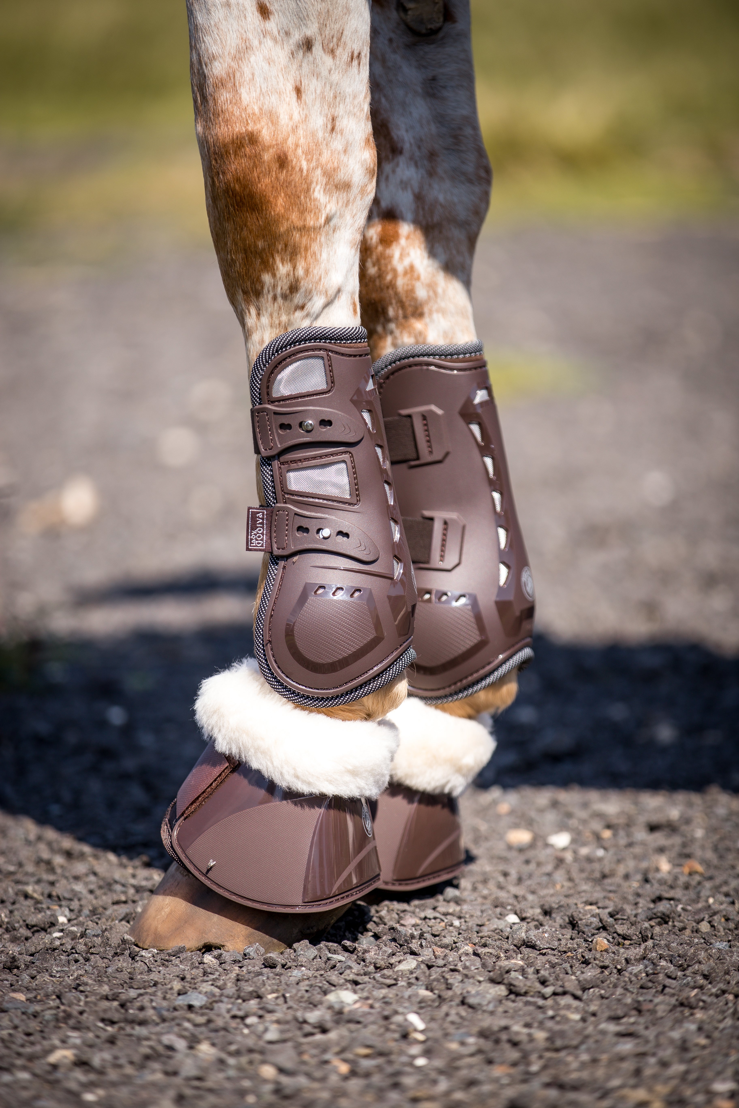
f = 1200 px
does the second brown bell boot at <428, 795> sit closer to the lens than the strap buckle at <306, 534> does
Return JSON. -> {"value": false}
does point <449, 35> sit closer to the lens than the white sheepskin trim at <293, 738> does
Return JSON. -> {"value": false}
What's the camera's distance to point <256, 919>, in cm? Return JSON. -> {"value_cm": 82.0}
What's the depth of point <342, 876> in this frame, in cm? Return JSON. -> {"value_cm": 81.0}
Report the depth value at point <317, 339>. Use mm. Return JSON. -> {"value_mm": 788}
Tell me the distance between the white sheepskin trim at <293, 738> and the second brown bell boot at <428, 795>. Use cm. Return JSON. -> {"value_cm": 16.9}
